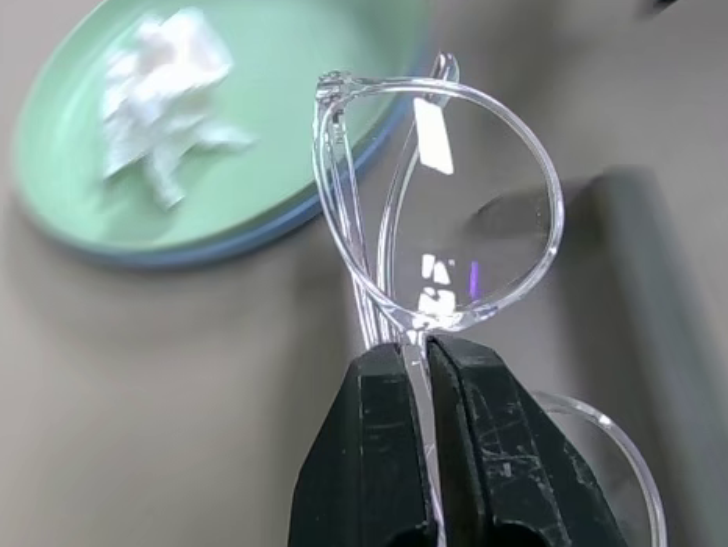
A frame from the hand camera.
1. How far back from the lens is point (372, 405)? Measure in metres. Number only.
0.075
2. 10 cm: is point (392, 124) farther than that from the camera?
yes
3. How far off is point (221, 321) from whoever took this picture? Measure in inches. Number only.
9.2
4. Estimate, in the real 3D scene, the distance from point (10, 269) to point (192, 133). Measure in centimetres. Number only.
10.4
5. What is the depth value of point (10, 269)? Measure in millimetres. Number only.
276
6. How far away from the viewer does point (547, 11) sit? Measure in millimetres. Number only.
265
